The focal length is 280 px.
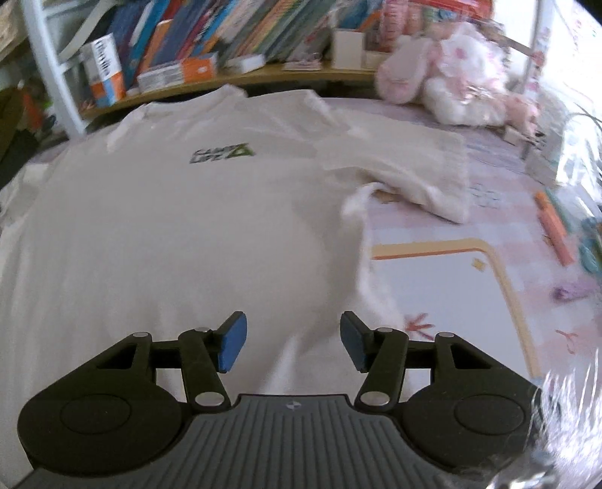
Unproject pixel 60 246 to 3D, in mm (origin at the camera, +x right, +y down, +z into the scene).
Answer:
(-259, -4, 238)

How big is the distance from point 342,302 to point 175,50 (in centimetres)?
52.8

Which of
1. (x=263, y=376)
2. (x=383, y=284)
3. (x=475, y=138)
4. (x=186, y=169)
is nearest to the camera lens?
(x=263, y=376)

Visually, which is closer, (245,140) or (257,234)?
(257,234)

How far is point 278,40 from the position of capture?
405 millimetres

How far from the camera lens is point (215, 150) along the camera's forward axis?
0.32 metres

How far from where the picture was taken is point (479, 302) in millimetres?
183

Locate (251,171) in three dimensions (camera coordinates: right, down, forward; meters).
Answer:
(-0.041, -0.080, 0.280)

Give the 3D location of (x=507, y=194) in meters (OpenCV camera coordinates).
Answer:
(0.259, -0.066, 0.259)

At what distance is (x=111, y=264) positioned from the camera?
0.22 meters

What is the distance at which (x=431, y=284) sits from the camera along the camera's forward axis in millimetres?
196

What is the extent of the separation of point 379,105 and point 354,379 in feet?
1.31

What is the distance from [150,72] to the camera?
1.274ft

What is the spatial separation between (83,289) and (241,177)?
0.19 metres

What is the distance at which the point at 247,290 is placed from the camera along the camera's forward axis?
0.651ft

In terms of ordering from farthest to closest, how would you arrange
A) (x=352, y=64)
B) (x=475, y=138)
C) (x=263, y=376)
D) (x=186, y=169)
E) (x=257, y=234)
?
(x=352, y=64) → (x=475, y=138) → (x=186, y=169) → (x=257, y=234) → (x=263, y=376)

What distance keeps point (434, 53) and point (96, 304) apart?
513 millimetres

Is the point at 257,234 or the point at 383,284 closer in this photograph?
the point at 383,284

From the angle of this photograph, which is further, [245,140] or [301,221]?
[245,140]

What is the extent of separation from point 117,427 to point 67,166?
494mm

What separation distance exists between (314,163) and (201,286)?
0.527ft

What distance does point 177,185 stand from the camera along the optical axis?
27.9 cm

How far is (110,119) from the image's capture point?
1.545ft
